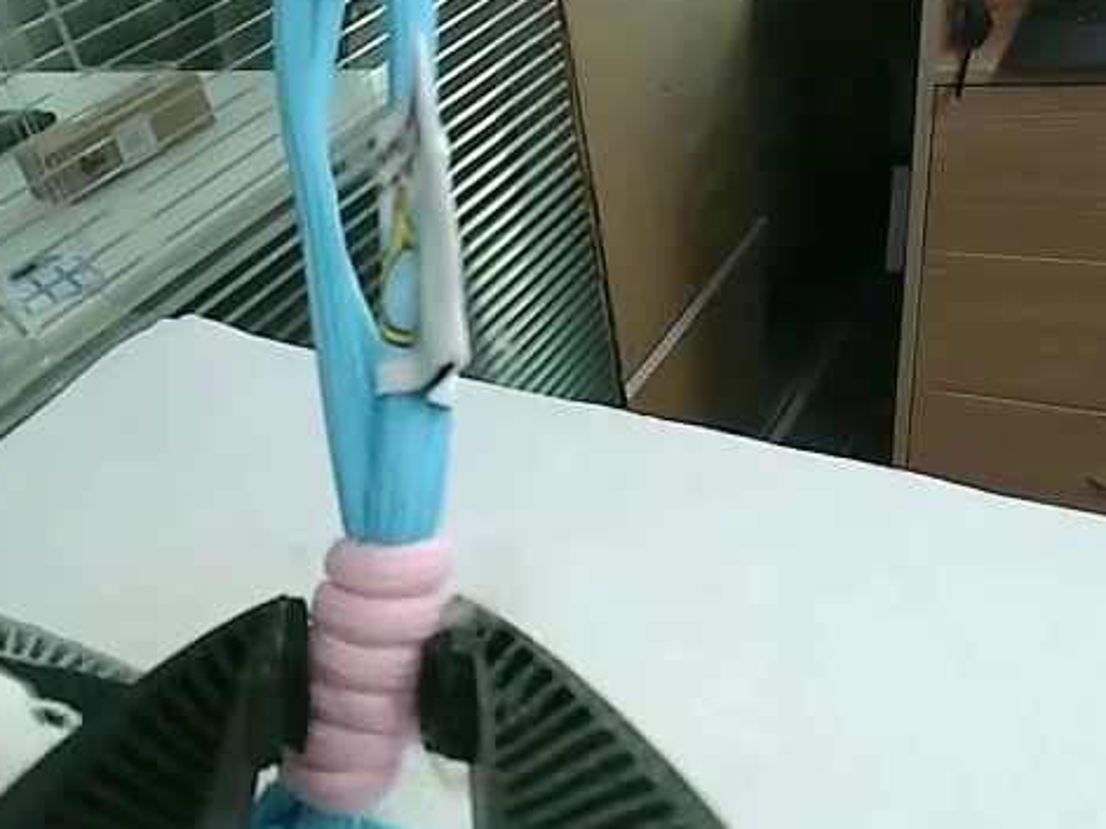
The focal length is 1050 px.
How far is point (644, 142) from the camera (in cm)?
126.7
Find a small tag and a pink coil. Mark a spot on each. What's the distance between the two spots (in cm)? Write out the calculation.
Small tag: pixel (419, 261), depth ≈ 11.7 cm
Pink coil: pixel (379, 616), depth ≈ 11.8 cm
Gap in the image plane ≈ 4.0 cm
Depth gap = 11.8 − 11.7 = 0.1 cm
Total distance = √(gap in the image plane² + depth gap²) = √(4.0² + 0.1²) = 4.0 cm
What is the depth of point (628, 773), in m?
0.097
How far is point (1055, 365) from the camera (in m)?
1.175
